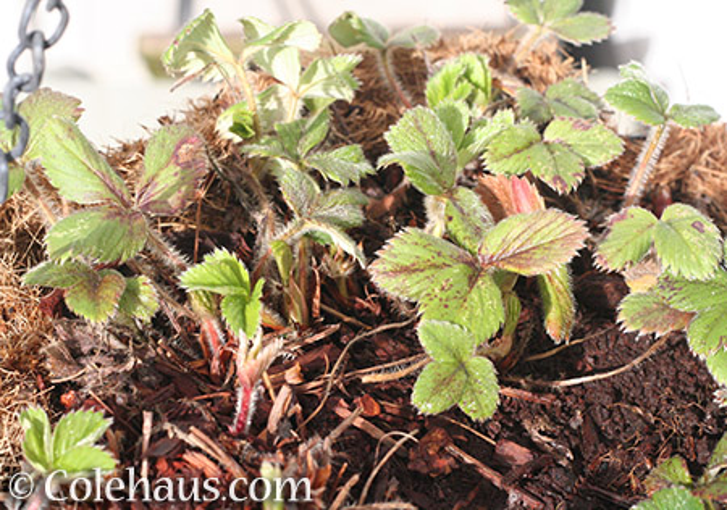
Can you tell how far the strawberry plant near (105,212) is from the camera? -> approx. 14.6in
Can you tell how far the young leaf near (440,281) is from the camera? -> approx. 14.9in
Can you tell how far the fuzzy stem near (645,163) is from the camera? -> approx. 17.8in
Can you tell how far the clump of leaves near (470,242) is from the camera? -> approx. 15.6in
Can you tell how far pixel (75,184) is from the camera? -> approx. 14.6in
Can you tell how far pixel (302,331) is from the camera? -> approx. 16.2in
